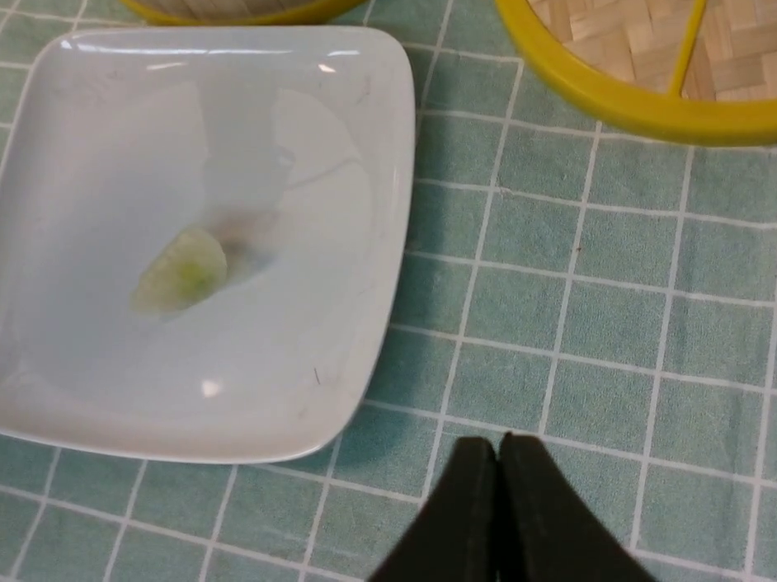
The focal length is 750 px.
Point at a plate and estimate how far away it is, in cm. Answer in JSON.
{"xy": [229, 127], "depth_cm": 42.3}
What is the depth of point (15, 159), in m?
0.428
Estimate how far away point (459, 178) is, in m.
0.391
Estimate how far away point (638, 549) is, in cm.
32.1
